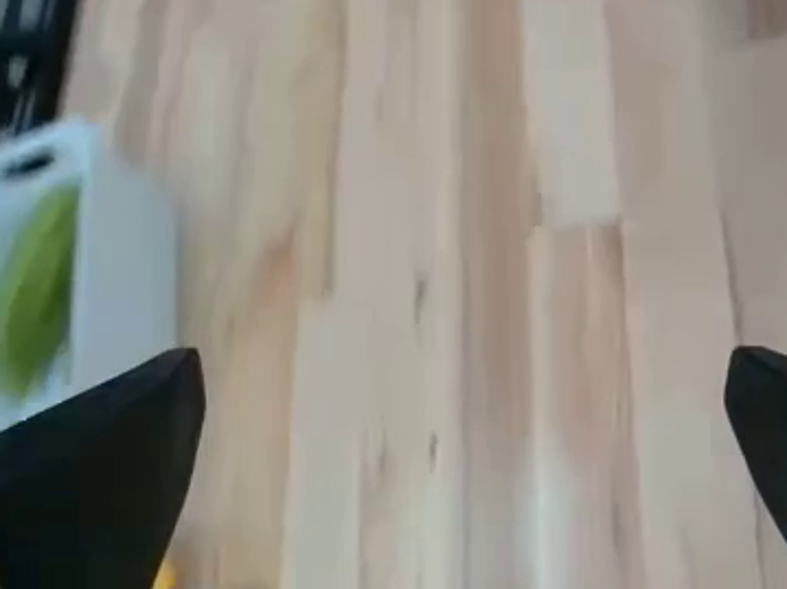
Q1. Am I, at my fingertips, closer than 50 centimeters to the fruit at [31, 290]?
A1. yes

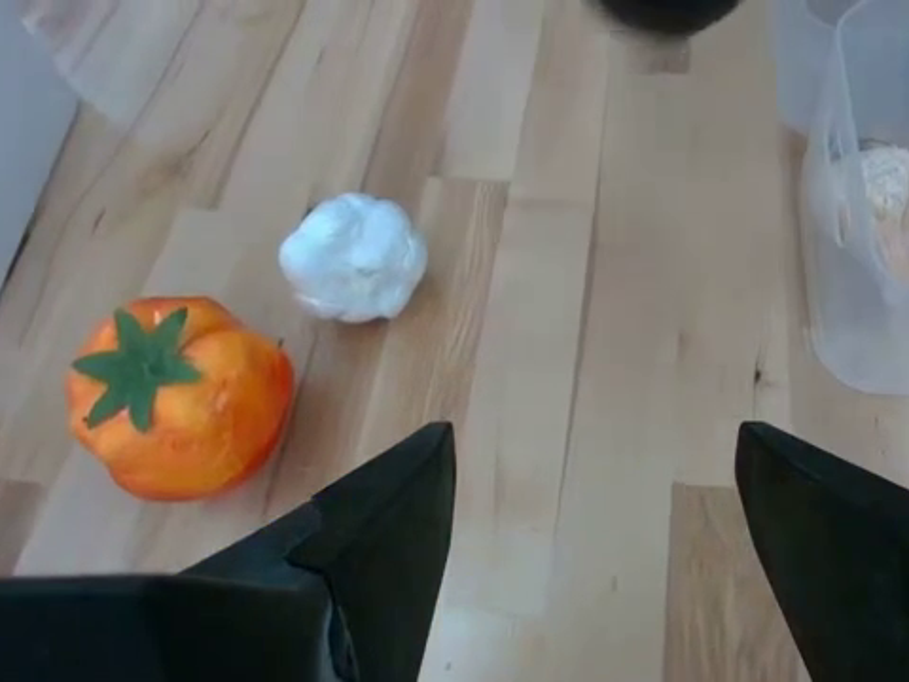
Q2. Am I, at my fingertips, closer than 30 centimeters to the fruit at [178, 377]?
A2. yes

